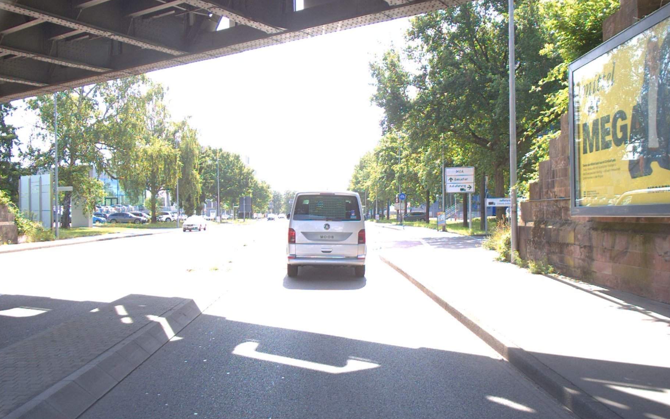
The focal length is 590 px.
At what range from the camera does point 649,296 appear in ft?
30.0

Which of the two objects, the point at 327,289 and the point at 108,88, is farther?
the point at 108,88

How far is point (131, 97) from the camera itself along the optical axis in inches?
1934

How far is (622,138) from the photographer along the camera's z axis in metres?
9.65

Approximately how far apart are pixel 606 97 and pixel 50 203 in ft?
121

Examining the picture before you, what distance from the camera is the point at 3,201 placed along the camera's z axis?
102 ft

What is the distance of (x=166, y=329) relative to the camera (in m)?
7.28

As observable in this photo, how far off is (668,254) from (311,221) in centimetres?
676

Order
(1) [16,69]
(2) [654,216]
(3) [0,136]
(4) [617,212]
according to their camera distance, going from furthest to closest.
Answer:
1. (3) [0,136]
2. (1) [16,69]
3. (4) [617,212]
4. (2) [654,216]

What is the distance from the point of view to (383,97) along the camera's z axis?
34230 millimetres

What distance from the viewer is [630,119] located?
930 cm

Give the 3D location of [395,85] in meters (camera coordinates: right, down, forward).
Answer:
(3.57, -6.93, 34.87)

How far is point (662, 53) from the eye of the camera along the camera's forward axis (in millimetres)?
8305

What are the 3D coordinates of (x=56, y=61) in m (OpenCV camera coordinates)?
(-6.90, -3.50, 14.77)

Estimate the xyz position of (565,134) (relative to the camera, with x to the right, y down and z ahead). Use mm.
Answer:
(4526, -1397, 11655)

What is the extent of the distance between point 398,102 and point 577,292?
2464cm

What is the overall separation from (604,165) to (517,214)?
5.36 m

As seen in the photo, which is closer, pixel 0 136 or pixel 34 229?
pixel 34 229

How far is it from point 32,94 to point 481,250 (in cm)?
1540

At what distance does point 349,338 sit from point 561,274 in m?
6.91

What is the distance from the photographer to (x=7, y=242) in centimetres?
3148

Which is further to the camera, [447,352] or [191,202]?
[191,202]

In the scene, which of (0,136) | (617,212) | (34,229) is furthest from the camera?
(0,136)
